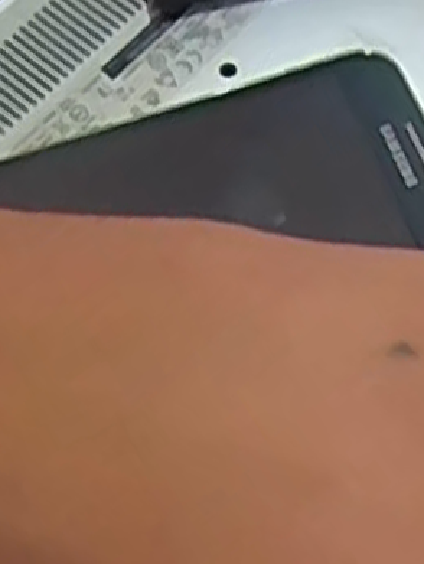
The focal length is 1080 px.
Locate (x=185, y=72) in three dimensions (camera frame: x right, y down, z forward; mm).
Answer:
(-7, -57, 296)

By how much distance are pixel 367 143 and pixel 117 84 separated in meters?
0.070

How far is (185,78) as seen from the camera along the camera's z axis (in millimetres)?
295

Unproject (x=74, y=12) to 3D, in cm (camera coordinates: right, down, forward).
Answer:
(-4.0, -7.9, 31.9)

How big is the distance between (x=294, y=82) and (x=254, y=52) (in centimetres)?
2.3

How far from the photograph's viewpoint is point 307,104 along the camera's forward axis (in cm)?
28.1

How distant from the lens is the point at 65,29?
322 mm

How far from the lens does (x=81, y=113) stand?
293mm

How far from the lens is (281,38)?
0.983 feet

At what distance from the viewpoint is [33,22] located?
0.308m

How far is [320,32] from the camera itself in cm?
30.5

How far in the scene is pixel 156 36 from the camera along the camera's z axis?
301mm

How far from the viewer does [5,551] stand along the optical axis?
0.093 m

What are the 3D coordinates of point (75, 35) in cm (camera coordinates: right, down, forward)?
(-4.1, -7.4, 32.7)
